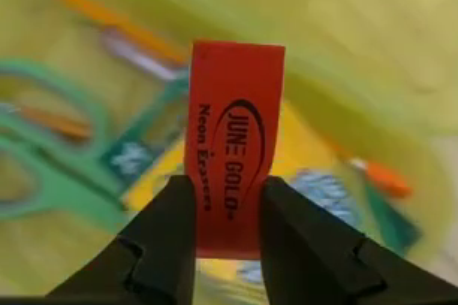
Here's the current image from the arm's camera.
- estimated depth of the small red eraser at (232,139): 9.9 cm
